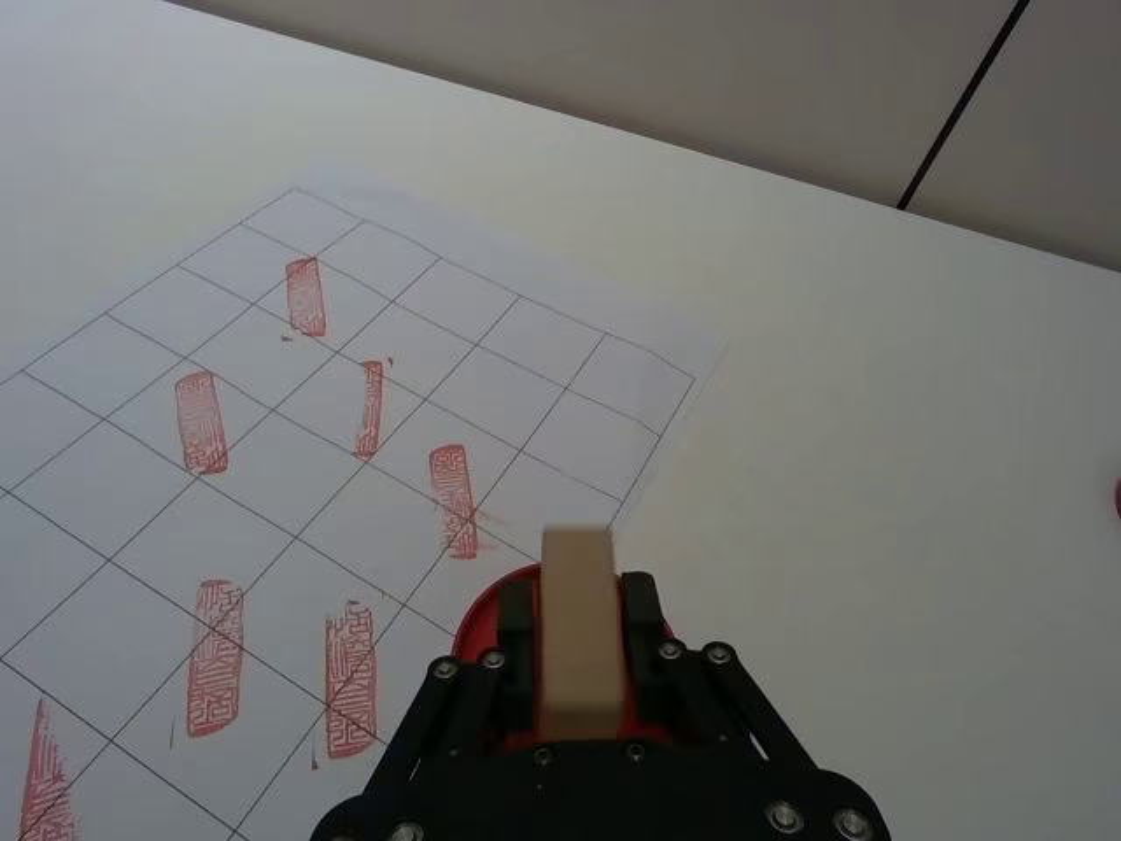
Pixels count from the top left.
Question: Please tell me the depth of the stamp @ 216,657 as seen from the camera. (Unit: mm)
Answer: 194 millimetres

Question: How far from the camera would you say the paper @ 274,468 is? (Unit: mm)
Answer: 232 millimetres

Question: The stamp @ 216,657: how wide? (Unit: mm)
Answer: 14 millimetres

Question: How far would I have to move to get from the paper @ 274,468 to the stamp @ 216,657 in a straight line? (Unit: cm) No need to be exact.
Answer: 6 centimetres

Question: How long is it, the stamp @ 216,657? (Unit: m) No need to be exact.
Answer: 0.04 metres

